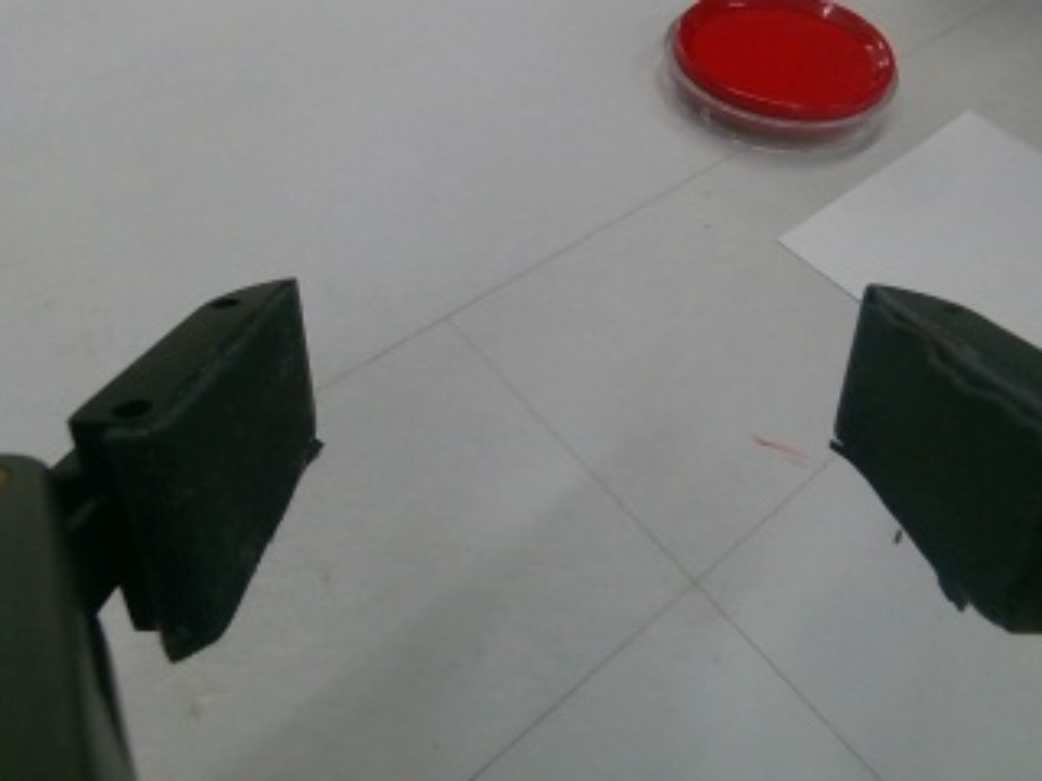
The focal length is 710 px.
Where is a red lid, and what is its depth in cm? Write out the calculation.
Position in the image: (786, 56)
Opposite edges: (678, 60), (893, 60)
Size in the image = 893 - 678 = 215 px
Physical size: about 7.6 cm
Distance = focal length * physical size / size in the image = 710 * 7.6 / 215 = 25.1 cm
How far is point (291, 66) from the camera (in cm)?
25.1
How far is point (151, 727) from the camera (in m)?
0.13
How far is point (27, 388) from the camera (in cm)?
17.1
